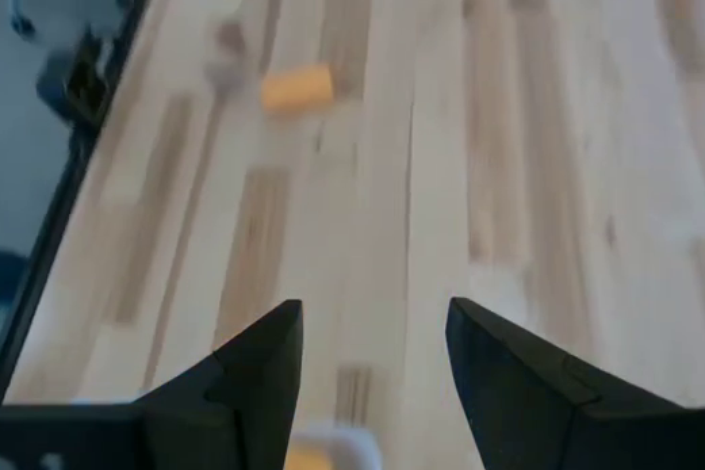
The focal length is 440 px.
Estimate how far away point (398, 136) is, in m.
0.364
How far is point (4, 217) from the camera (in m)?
1.369
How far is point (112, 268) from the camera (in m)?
0.335
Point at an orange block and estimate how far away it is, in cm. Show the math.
Location: (297, 91)
Endpoints: (261, 98), (331, 83)
Size in the image = √((331 − 261)² + (98 − 83)²) = 72 px
Real size ≈ 6.1 cm
Depth = focal length × real size ÷ size in the image = 440 × 6.1 ÷ 72 = 37.3 cm
